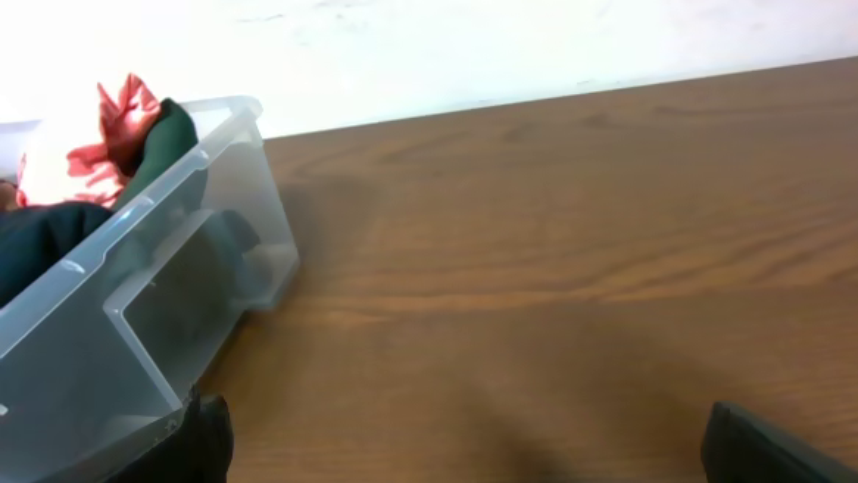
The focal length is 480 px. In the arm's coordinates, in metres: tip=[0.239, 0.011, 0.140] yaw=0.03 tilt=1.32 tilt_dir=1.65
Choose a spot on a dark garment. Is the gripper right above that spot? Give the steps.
Dark garment: pixel (44, 230)
Where the gripper would land: below the picture
Gap right in the picture ~ -0.234 m
Gap up in the picture ~ 0.155 m
Picture right, in the arm's axes = (cos(yaw), sin(yaw)) = (cos(0.03), sin(0.03)) = (1.000, 0.030)
Picture up, in the arm's axes = (-sin(yaw), cos(yaw)) = (-0.030, 1.000)
Move = gap right * picture right + gap up * picture up = -0.234 * (1.000, 0.030) + 0.155 * (-0.030, 1.000) = (-0.239, 0.148) m
New position = tip + move = (0.239, 0.011) + (-0.239, 0.148) = (0.000, 0.159) m
Length of the move = sqrt((-0.239)**2 + 0.148**2) = 0.281 m
Lined up (within 0.02 m)? 0.281 >= 0.02, so no
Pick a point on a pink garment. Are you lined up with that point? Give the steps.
Pink garment: pixel (77, 164)
Where the gripper would land: below the picture
Gap right in the picture ~ -0.255 m
Gap up in the picture ~ 0.220 m
Picture right, in the arm's axes = (cos(yaw), sin(yaw)) = (cos(0.03), sin(0.03)) = (1.000, 0.030)
Picture up, in the arm's axes = (-sin(yaw), cos(yaw)) = (-0.030, 1.000)
Move = gap right * picture right + gap up * picture up = -0.255 * (1.000, 0.030) + 0.220 * (-0.030, 1.000) = (-0.262, 0.212) m
New position = tip + move = (0.239, 0.011) + (-0.262, 0.212) = (-0.023, 0.223) m
Length of the move = sqrt((-0.262)**2 + 0.212**2) = 0.337 m
Lined up (within 0.02 m)? 0.337 >= 0.02, so no
